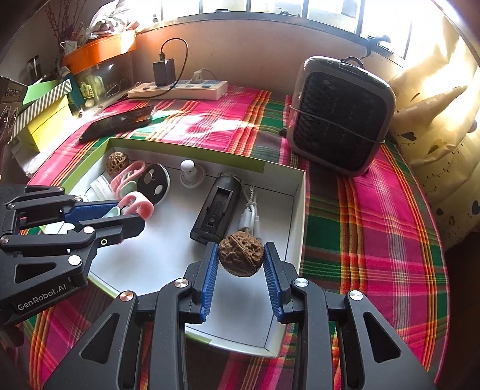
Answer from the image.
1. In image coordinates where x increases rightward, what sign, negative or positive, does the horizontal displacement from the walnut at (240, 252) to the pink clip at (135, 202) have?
Negative
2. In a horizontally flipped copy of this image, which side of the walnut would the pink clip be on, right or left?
Right
